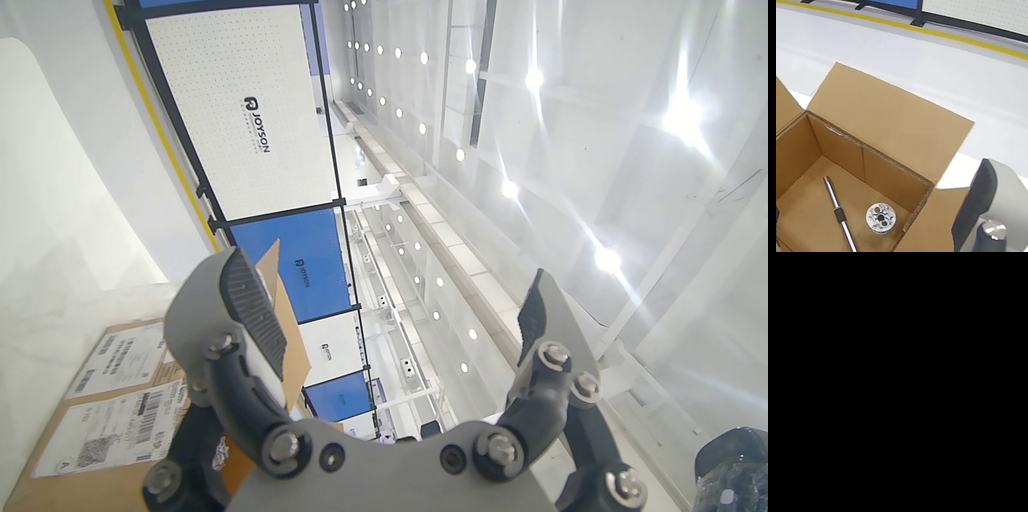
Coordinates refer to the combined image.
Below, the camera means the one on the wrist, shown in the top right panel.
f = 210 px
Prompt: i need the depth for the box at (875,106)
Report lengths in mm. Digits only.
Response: 394

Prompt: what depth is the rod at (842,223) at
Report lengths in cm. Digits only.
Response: 45.2

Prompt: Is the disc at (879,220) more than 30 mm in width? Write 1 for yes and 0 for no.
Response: 1

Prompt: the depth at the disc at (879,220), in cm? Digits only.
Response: 41.1

